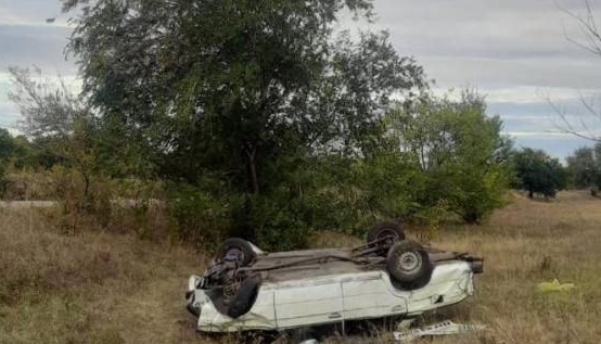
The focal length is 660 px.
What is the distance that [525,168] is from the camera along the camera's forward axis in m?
57.7

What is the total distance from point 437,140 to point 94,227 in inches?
755

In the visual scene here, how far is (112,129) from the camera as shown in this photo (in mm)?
13966

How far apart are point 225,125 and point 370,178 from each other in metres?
3.50

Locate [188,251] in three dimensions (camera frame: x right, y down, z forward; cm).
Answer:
(-227, 161, 1344)

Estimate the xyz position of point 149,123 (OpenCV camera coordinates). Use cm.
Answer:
(-321, -103, 1420)

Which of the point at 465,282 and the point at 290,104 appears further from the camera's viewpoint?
the point at 290,104

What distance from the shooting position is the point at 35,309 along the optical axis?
8930mm

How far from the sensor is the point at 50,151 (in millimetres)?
13990

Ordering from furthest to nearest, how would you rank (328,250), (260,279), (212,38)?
(212,38)
(328,250)
(260,279)

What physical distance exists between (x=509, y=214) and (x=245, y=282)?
1335 inches

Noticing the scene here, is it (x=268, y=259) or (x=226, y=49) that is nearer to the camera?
(x=268, y=259)

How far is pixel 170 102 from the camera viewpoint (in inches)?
533

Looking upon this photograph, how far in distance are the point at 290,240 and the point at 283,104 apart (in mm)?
3016

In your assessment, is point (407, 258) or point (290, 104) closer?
point (407, 258)

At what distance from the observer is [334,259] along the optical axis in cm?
959

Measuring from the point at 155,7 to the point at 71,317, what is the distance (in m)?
7.36

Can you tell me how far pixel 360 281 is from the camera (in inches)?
327

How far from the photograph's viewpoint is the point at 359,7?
14943mm

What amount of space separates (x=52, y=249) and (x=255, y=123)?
5.34 meters

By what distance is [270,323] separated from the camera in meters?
8.13

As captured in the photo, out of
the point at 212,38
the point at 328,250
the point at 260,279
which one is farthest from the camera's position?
the point at 212,38

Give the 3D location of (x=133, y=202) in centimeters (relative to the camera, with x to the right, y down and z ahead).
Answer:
(-354, 65, 1419)
